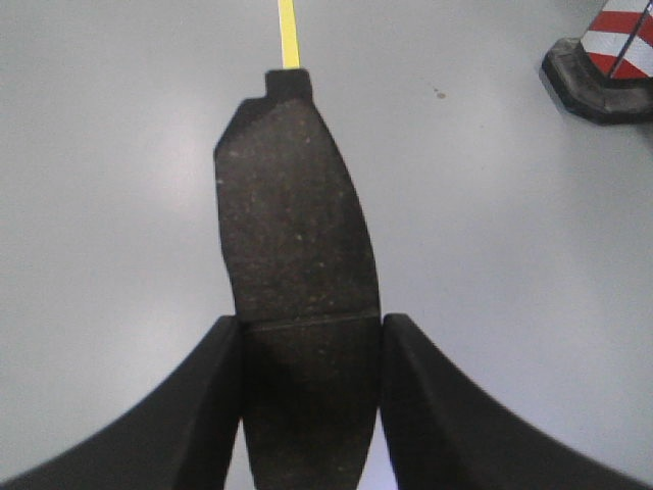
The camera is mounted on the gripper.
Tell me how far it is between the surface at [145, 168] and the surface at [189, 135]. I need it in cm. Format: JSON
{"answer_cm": 16.7}
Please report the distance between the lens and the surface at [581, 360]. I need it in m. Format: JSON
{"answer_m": 1.093}
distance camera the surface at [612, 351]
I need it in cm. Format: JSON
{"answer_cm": 110.6}
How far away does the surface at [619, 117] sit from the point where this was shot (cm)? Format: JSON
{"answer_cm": 151.4}
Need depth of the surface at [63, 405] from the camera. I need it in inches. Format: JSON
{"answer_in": 40.5}
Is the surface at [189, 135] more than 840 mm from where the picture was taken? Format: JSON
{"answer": true}
